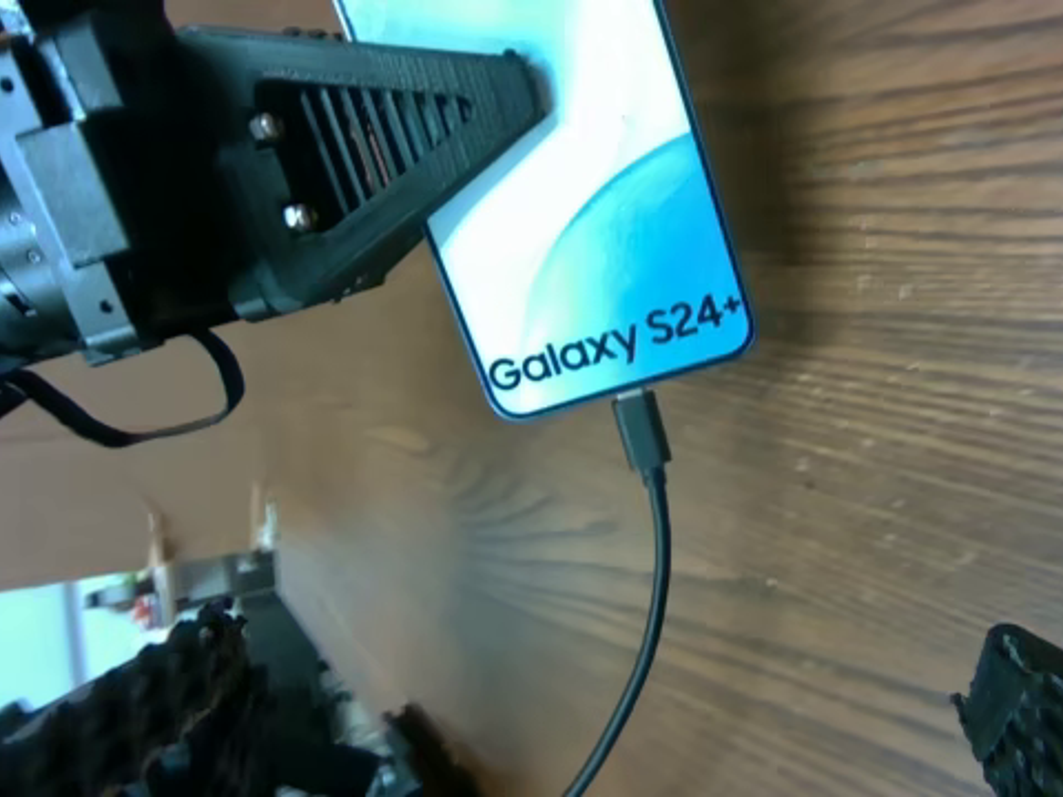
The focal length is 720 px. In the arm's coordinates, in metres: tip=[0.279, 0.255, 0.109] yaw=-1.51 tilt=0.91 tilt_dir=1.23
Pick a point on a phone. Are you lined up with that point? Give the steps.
Phone: pixel (587, 262)
Spot straight below the gripper: (1014, 506)
Offset right in the image ~ -0.081 m
Offset up in the image ~ 0.058 m
Image right, in the arm's axes = (cos(yaw), sin(yaw)) = (cos(-1.51), sin(-1.51)) = (0.061, -0.998)
Image up, in the arm's axes = (-sin(yaw), cos(yaw)) = (0.998, 0.061)
Move = offset right * image right + offset up * image up = -0.081 * (0.061, -0.998) + 0.058 * (0.998, 0.061) = (0.053, 0.084) m
New position = tip + move = (0.279, 0.255) + (0.053, 0.084) = (0.332, 0.339) m
Distance to move = sqrt(0.053**2 + 0.084**2) = 0.099 m
Lined up (within 0.02 m)? 0.099 >= 0.02, so no
